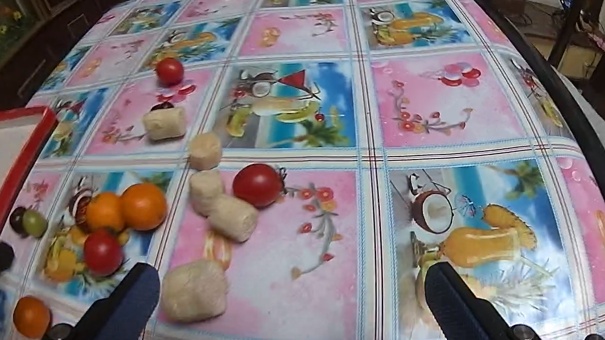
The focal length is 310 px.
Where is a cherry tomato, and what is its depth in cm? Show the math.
Location: (259, 184)
Opposite edges: (237, 173), (280, 195)
Apparent size = √((280 - 237)² + (195 - 173)²) = 48 px
Actual size ≈ 3.2 cm
Depth = focal length · actual size / apparent size = 310 · 3.2 / 48 = 20.7 cm
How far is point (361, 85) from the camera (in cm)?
28.6
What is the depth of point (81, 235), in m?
0.224
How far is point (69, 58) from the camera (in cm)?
44.1
